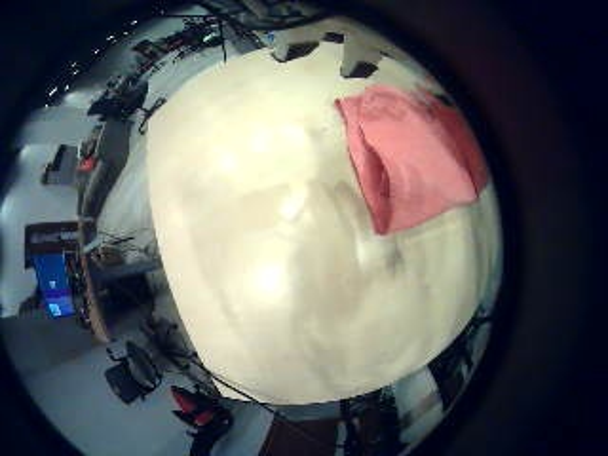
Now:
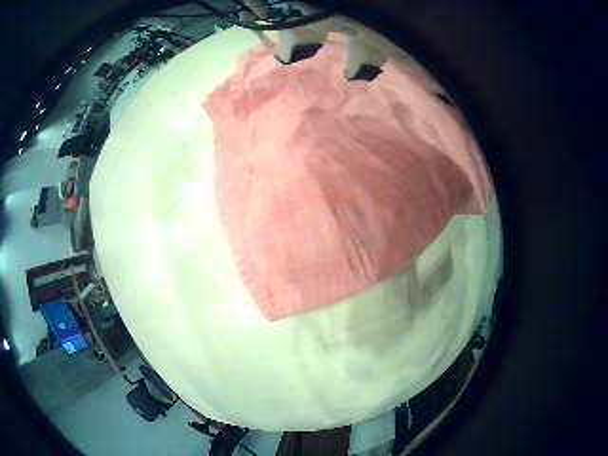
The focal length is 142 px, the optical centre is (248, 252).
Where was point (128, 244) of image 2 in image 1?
[242, 149]
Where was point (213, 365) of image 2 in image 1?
[327, 278]
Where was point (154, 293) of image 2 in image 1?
[275, 194]
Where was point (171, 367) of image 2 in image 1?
[236, 309]
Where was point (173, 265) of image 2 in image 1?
[319, 165]
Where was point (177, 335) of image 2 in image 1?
[290, 243]
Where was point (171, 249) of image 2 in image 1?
[320, 154]
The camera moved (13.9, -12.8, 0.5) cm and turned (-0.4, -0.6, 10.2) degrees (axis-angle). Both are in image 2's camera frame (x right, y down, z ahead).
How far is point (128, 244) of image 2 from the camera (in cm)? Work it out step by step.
In image 1: (242, 149)
Lens distortion: too large to triangulate
Estimated depth ≈ 16.4 cm
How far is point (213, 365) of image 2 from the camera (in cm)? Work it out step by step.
In image 1: (327, 278)
Lens distortion: too large to triangulate
Estimated depth ≈ 14.3 cm
